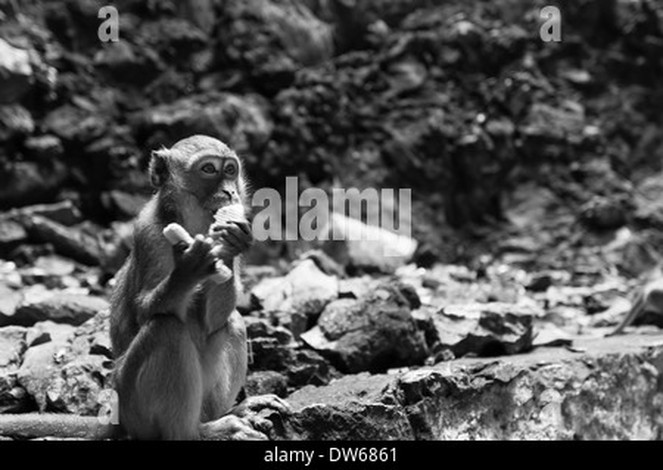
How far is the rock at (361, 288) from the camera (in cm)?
641.0
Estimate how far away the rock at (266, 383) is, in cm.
455.9
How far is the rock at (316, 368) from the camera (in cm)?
487.9
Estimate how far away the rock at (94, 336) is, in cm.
477.3
